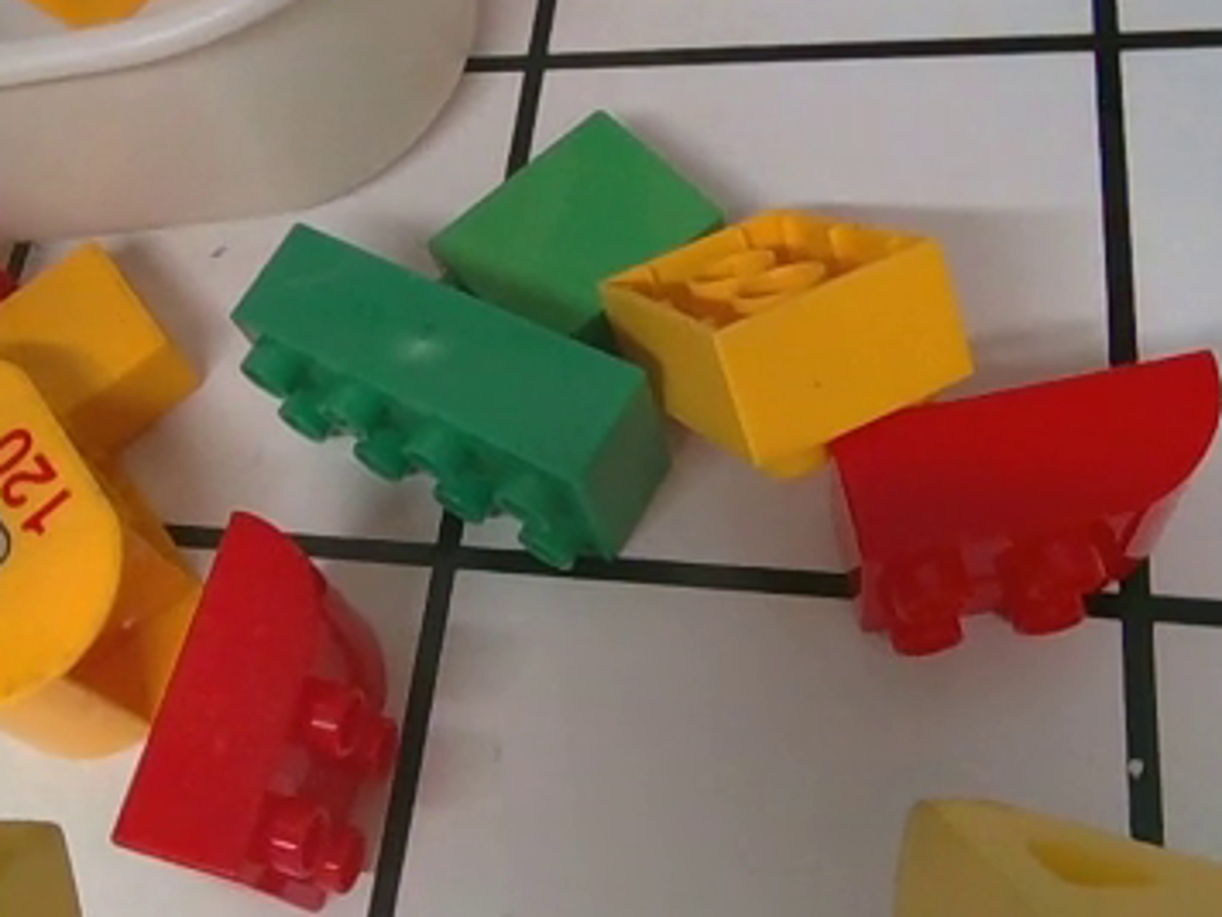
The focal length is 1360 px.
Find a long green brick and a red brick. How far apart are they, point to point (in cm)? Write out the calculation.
Long green brick: pixel (451, 386), depth ≈ 19.4 cm
Red brick: pixel (252, 702), depth ≈ 17.9 cm
Gap across the image ≈ 4.9 cm
Depth gap = 19.4 - 17.9 = 1.5 cm
Total distance = √(gap across the image² + depth gap²) = √(4.9² + 1.5²) = 5.1 cm
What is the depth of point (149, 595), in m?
0.204
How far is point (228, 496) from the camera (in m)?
0.231
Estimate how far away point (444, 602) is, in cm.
21.2
